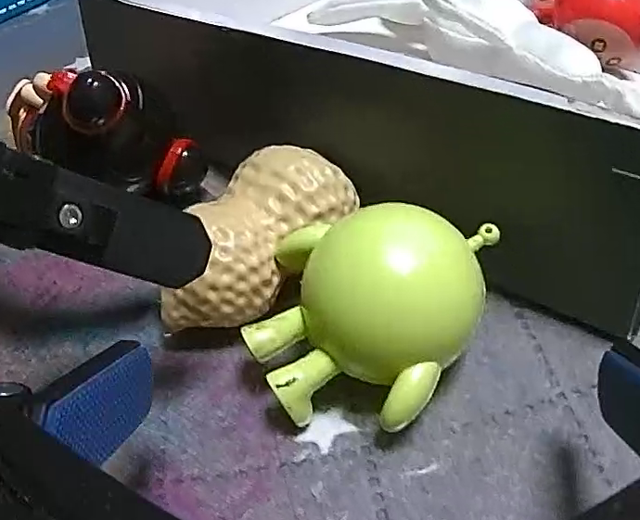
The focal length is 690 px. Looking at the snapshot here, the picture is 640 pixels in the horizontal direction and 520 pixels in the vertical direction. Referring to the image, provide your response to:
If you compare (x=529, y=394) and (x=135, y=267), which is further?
(x=529, y=394)

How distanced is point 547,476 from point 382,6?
0.260 meters

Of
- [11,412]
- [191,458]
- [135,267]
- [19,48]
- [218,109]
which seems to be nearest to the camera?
[11,412]

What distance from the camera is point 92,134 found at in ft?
0.764

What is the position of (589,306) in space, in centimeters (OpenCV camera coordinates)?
(8.1, 1.5, 19.8)

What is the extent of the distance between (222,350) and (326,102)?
87 mm

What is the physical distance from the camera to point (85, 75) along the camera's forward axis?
0.742 feet

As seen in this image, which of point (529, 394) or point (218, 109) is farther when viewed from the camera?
point (218, 109)

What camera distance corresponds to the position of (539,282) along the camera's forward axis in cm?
20.6

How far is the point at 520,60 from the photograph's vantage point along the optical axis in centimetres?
27.2

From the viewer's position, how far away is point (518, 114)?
17.8cm

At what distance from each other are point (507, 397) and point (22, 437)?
0.145 metres

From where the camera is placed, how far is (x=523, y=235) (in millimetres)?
200

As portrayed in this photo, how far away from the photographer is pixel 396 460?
0.588ft

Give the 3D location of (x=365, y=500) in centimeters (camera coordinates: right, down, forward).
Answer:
(1.1, 6.3, 17.1)

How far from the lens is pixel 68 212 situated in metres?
0.143

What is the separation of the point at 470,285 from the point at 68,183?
0.100m

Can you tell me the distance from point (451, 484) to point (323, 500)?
0.033 metres

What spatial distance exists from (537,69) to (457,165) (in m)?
0.095

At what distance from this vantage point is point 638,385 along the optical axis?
0.111 m

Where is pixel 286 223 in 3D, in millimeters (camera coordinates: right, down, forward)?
(-10, -11, 209)

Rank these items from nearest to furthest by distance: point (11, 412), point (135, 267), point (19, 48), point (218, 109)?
point (11, 412) < point (135, 267) < point (218, 109) < point (19, 48)
